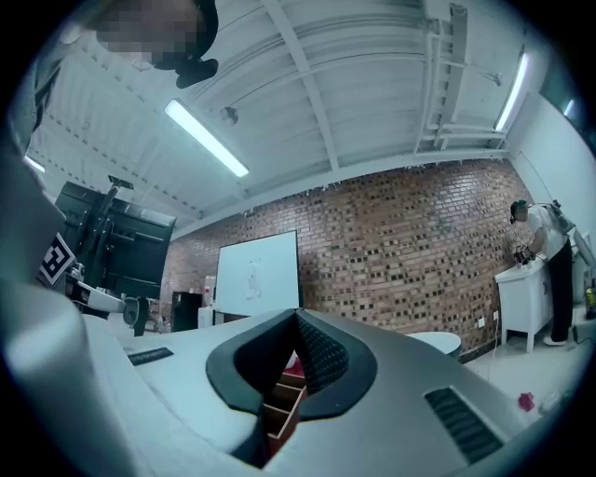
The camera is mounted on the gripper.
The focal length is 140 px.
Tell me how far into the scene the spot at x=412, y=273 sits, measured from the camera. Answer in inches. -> 51.7 inches
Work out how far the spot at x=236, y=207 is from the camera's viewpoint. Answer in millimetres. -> 2905 millimetres
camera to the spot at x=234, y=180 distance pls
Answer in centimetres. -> 262.9 centimetres
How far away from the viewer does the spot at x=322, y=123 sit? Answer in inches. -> 60.1 inches
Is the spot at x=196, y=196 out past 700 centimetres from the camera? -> no
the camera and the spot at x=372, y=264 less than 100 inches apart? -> yes
